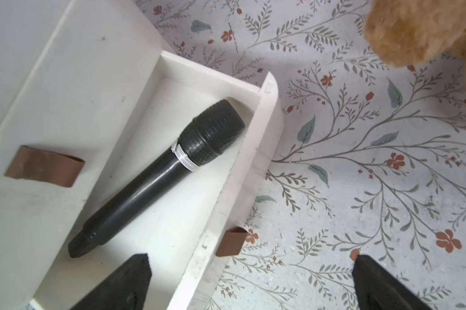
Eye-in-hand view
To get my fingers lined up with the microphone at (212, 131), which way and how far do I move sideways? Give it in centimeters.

Something like 4.0cm to the left.

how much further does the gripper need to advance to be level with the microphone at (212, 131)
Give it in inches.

Roughly 5.1in.

